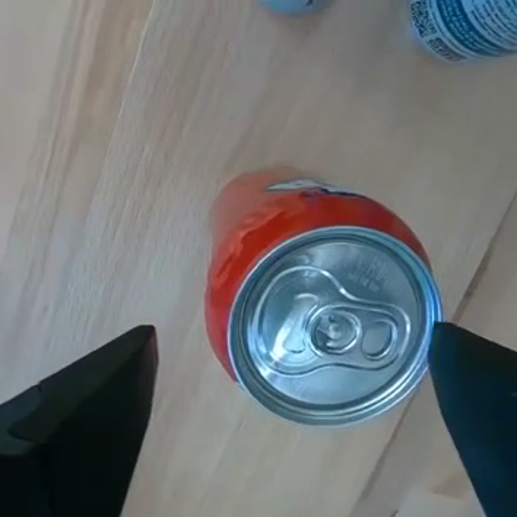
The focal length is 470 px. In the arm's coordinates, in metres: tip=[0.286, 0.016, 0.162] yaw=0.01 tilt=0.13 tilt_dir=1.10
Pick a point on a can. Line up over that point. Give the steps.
Can: pixel (323, 300)
Spot straight below the gripper: (290, 340)
Gap right in the picture ≈ 0.007 m
Gap up in the picture ≈ 0.010 m
Picture right, in the arm's axes = (cos(yaw), sin(yaw)) = (cos(0.01), sin(0.01)) = (1.000, 0.010)
Picture up, in the arm's axes = (-sin(yaw), cos(yaw)) = (-0.010, 1.000)
Move = gap right × picture right + gap up × picture up = 0.007 × (1.000, 0.010) + 0.010 × (-0.010, 1.000) = (0.007, 0.010) m
New position = tip + move = (0.286, 0.016) + (0.007, 0.010) = (0.293, 0.026) m
Length of the move = √(0.007² + 0.010²) = 0.012 m
Lined up to begin with (within 0.02 m)? 0.012 < 0.02, so yes
